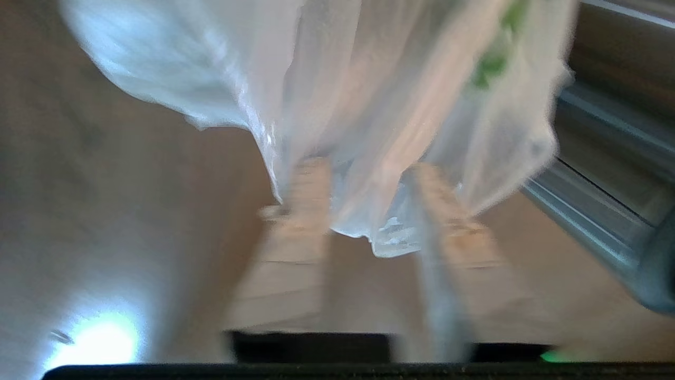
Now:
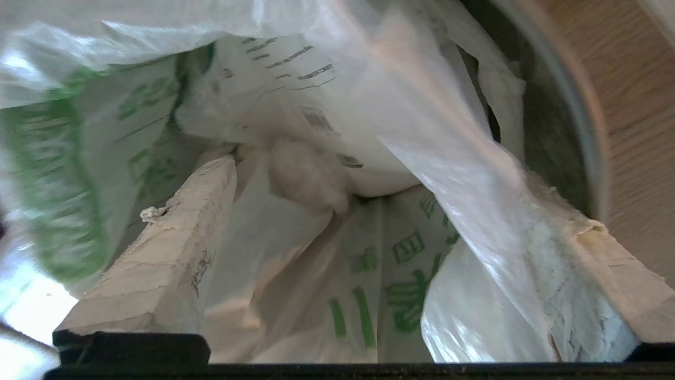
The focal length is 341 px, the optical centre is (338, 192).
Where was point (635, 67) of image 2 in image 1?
out of view
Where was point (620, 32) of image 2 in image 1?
out of view
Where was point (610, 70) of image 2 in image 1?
out of view
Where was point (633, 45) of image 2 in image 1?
out of view
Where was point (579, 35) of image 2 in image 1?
out of view
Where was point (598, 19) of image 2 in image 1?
out of view
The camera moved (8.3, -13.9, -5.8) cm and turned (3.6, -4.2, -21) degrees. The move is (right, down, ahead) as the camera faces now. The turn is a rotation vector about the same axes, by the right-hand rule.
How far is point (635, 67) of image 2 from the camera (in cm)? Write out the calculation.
Match in image 1: out of view, so can't triangulate
Depth by eye: about 34.8 cm
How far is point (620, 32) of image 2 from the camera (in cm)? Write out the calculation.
Match in image 1: out of view, so can't triangulate
Depth by eye: about 33.1 cm
